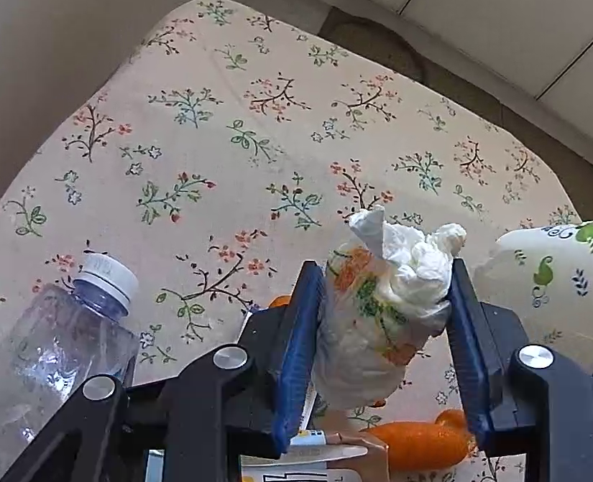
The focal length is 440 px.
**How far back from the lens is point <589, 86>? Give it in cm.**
83.9

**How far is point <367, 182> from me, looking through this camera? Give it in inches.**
13.3

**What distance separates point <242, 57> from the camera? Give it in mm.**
364

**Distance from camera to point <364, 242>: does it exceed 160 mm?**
no

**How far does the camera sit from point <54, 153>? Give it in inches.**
10.3

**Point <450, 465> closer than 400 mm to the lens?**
yes

